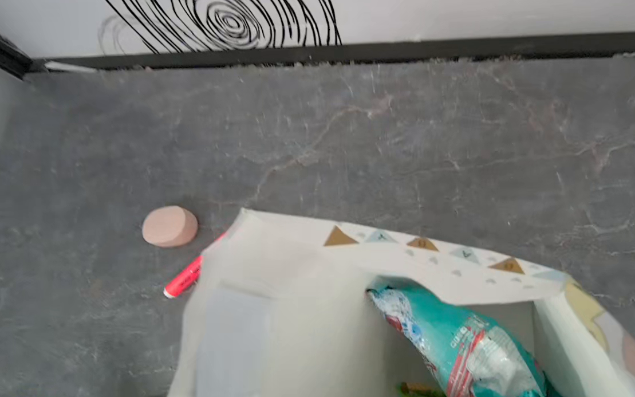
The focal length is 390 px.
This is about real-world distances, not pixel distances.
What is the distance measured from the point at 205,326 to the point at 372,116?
1.135ft

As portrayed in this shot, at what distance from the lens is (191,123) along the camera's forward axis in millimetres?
557

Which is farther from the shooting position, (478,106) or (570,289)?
(478,106)

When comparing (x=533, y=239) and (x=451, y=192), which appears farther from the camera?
(x=451, y=192)

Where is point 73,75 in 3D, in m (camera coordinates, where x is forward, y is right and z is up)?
(0.688, -0.356, 0.167)

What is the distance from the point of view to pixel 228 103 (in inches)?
21.25

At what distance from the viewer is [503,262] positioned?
0.410 feet

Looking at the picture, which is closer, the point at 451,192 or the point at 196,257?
the point at 451,192

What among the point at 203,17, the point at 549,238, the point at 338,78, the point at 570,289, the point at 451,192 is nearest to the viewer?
the point at 570,289

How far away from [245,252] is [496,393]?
177 mm

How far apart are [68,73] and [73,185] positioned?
18.5 centimetres

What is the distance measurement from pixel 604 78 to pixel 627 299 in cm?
20.4

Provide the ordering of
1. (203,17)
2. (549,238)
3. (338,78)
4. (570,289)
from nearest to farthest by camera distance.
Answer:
(570,289), (549,238), (338,78), (203,17)

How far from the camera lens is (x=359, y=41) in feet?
1.66

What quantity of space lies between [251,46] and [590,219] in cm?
48.1

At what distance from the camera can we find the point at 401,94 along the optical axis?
1.431 feet

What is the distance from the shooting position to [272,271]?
156 millimetres

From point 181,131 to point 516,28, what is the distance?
0.43 m

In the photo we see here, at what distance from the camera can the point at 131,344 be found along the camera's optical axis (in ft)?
1.60

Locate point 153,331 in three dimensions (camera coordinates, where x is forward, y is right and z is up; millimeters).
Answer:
(482, -183, -146)

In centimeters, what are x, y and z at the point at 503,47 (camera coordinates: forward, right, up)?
(41.7, 21.1, 15.9)

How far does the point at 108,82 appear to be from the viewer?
649 mm

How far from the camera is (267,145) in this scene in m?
0.49
